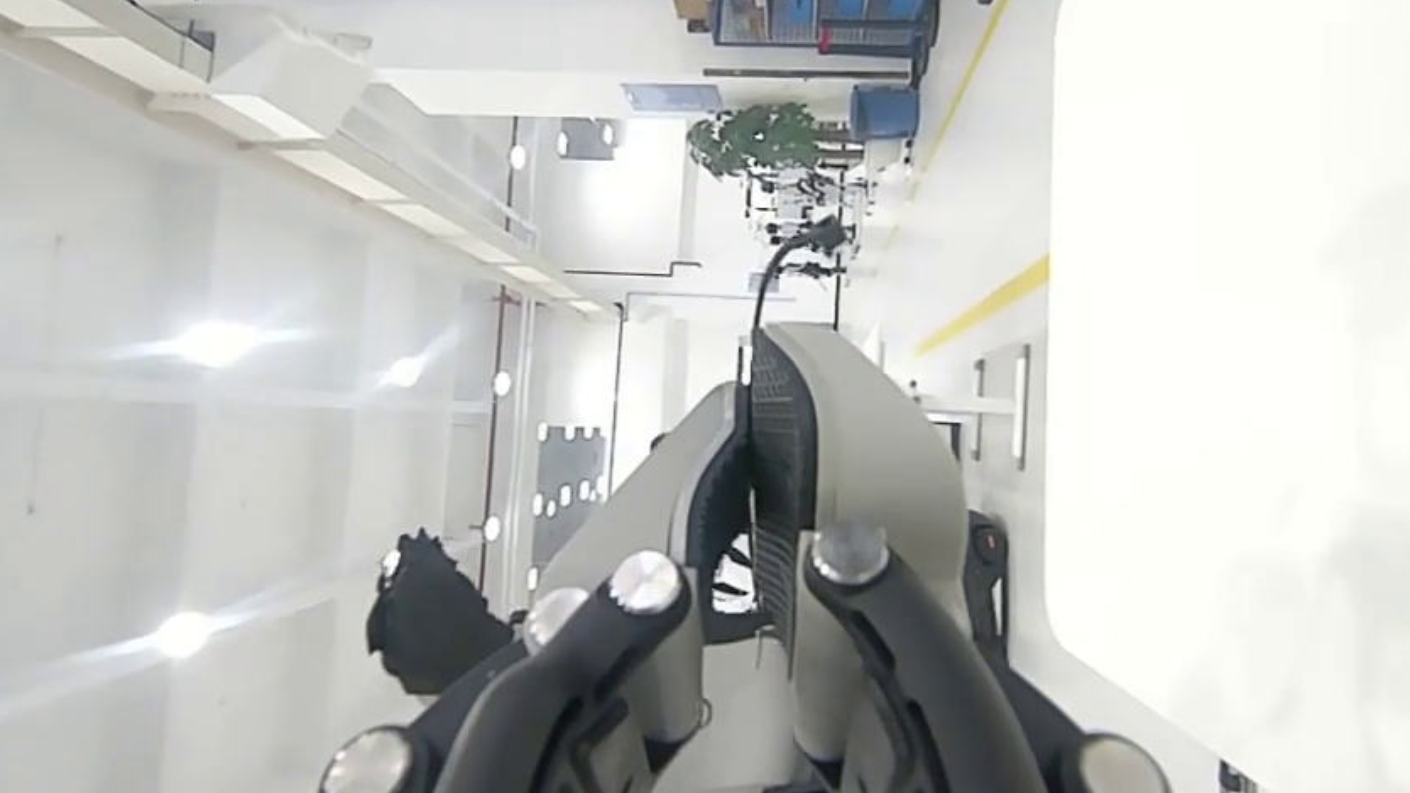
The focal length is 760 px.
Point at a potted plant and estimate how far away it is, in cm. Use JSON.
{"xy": [741, 139], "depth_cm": 611.5}
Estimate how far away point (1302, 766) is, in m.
0.317
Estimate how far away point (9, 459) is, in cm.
425.3
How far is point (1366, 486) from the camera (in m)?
0.291
